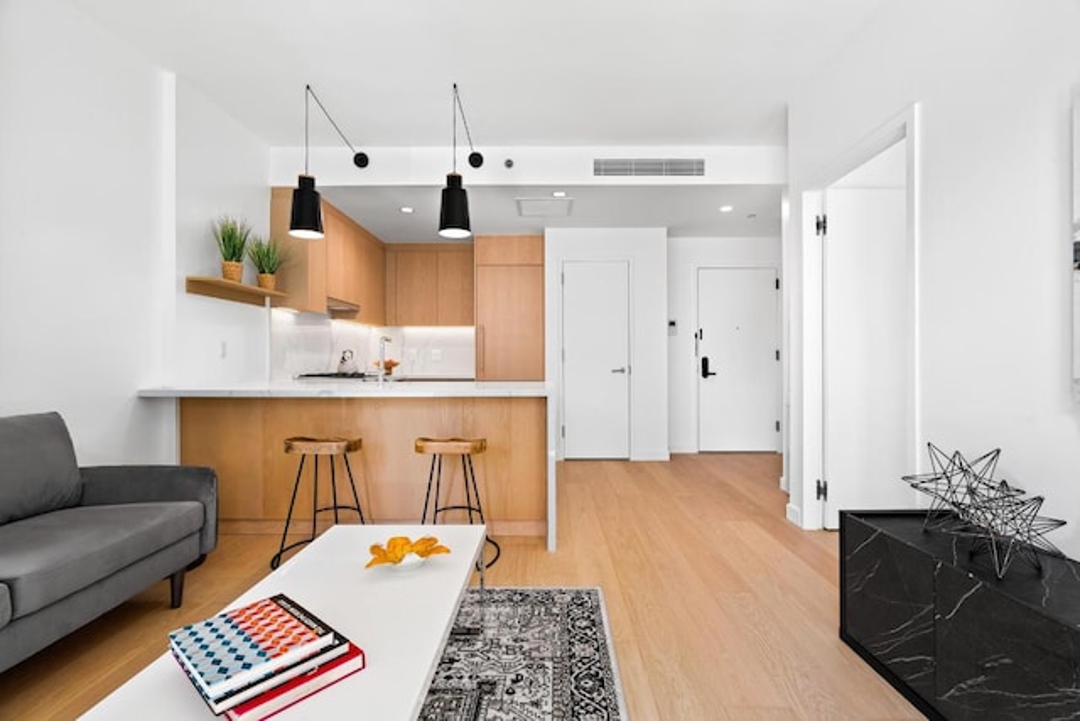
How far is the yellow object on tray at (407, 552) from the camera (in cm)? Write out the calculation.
Opposite edges: (368, 555), (448, 547)
Physical size ≈ 25.3 cm
Size in pixels = √((448 - 368)² + (555 - 547)²) = 80 px
Focal length ≈ 510 px
Distance from the camera = focal length × physical size / size in pixels = 510 × 25.3 / 80 = 161.3 cm
